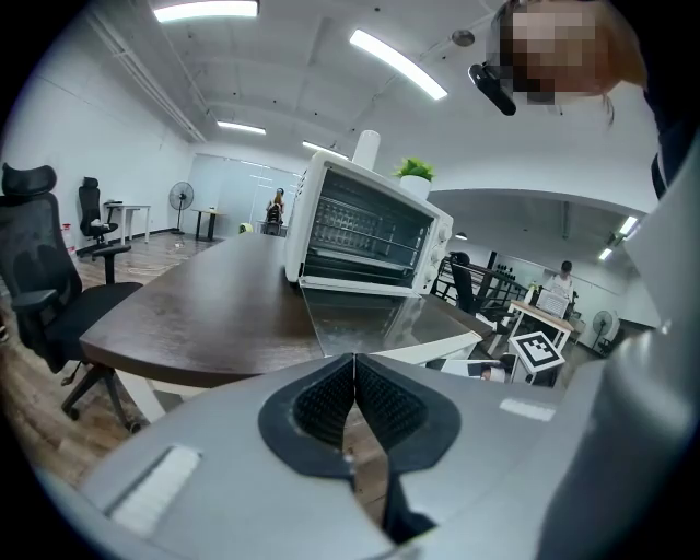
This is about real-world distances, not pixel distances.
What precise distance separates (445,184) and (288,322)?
11.424 feet

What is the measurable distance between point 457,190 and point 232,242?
332.2 cm

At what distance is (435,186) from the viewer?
109.48 inches

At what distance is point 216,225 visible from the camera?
3710 mm

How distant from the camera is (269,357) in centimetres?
14.8

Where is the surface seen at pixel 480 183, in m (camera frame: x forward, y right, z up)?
(2.009, 2.040, 1.489)

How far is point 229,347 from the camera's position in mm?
139

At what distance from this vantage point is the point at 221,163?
3292 millimetres

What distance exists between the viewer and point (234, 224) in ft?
12.923

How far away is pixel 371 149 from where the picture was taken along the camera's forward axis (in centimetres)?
39.7

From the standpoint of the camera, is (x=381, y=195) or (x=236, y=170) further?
(x=236, y=170)

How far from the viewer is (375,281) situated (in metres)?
0.448

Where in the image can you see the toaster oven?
(366, 231)

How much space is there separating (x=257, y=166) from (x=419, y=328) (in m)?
5.494

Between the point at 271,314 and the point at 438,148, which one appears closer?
the point at 271,314

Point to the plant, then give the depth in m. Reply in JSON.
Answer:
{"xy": [415, 170], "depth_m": 0.441}

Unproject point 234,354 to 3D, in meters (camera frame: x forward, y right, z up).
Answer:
(0.133, -0.115, -0.077)

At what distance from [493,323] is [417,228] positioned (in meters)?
1.641

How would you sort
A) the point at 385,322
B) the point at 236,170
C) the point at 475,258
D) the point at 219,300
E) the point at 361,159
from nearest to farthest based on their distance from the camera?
the point at 219,300 < the point at 385,322 < the point at 361,159 < the point at 236,170 < the point at 475,258
